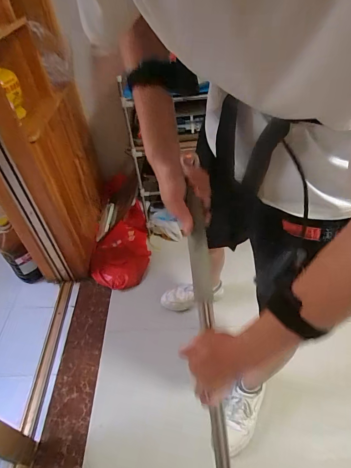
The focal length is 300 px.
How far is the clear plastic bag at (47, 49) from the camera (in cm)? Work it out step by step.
Edge pixels: (36, 21), (61, 86)
Physical span ≈ 24.9 cm
Span in pixels = √((61 - 36)² + (86 - 21)²) = 70 px
Depth = focal length · physical span / span in pixels = 300 · 24.9 / 70 = 106.7 cm
